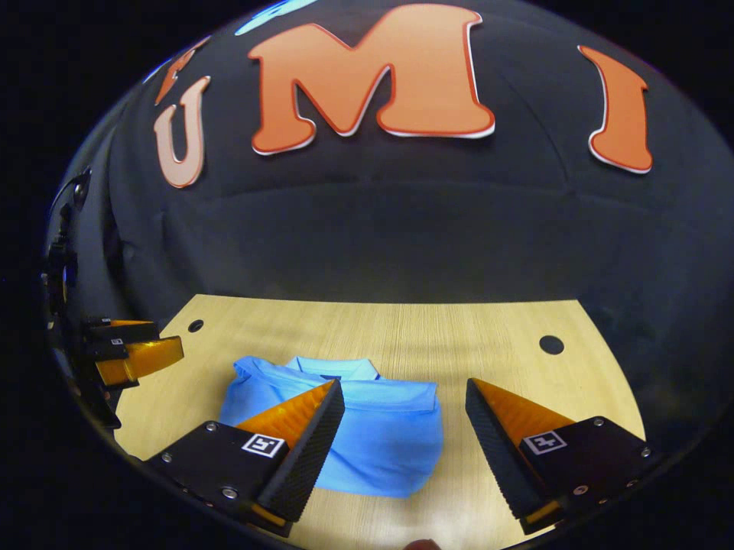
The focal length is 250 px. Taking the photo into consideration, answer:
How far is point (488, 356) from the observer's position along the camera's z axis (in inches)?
13.79

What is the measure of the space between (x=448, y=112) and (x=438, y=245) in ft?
0.776

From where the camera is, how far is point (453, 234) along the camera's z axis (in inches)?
14.28

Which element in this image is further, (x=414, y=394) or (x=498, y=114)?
(x=414, y=394)

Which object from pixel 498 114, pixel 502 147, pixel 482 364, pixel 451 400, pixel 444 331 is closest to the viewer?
pixel 498 114

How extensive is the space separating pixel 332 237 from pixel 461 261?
0.748 ft

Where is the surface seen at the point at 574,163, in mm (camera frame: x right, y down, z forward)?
(281, -186, 215)

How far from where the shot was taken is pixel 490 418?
8.3 cm

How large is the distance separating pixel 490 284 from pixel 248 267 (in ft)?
1.707

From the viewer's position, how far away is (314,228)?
1.356ft

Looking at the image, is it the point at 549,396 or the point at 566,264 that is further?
the point at 566,264

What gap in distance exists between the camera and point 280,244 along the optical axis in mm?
458

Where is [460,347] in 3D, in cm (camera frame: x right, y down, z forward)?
(15.7, 14.2, 38.0)

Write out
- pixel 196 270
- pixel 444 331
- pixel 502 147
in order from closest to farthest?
pixel 502 147 < pixel 444 331 < pixel 196 270

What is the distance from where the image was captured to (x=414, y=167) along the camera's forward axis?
0.988 feet

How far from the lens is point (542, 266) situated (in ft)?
1.182

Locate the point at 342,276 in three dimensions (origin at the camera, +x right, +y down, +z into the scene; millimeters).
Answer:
(-49, 2, 484)

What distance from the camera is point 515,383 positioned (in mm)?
289

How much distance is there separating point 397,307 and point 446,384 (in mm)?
220

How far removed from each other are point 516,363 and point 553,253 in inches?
8.84

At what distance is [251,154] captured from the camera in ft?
1.081

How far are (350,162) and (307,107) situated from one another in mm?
121
